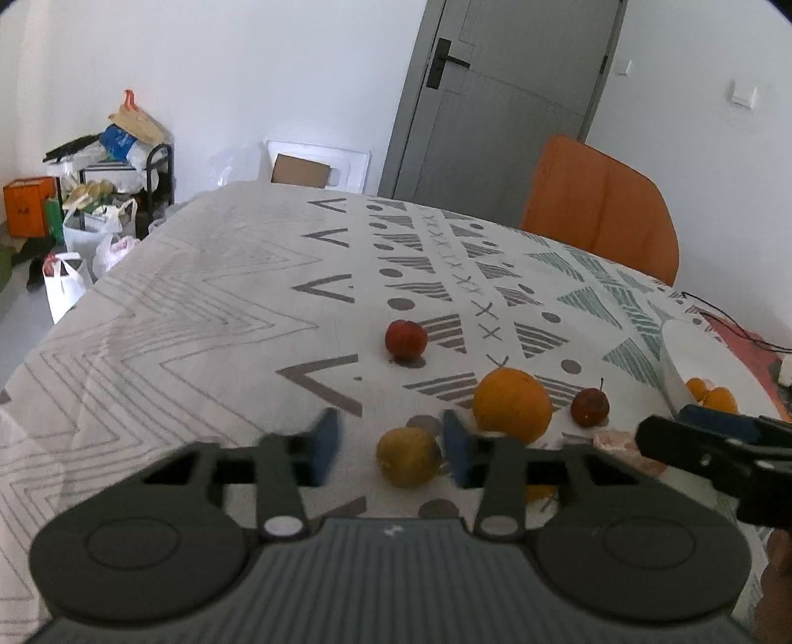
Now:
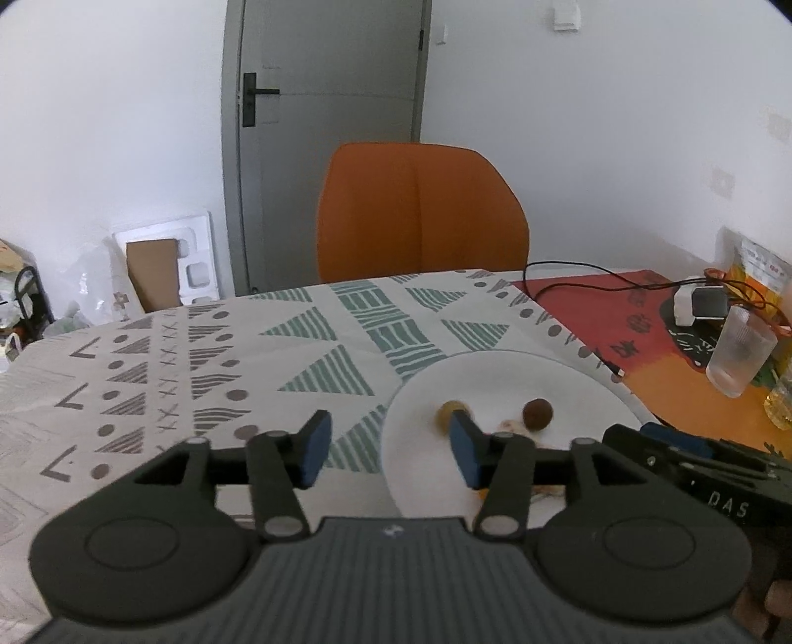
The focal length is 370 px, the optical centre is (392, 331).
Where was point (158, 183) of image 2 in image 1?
[328, 110]
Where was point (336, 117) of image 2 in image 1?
[513, 109]
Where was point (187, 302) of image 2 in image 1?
hidden
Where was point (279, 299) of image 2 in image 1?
[525, 236]
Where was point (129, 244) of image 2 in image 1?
[280, 156]
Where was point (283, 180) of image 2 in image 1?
[449, 149]
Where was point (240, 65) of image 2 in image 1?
[438, 30]
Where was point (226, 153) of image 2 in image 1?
[404, 105]
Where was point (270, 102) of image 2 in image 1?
[457, 73]
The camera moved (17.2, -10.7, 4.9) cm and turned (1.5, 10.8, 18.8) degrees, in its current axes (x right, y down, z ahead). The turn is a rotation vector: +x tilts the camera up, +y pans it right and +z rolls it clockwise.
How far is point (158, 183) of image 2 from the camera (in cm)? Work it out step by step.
Same point in image 1: (328, 110)
Lens distortion: too large to triangulate
Depth by eye ≈ 118.1 cm
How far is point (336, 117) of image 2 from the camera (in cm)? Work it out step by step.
Same point in image 1: (513, 109)
Lens distortion: too large to triangulate
Depth by eye ≈ 134.3 cm
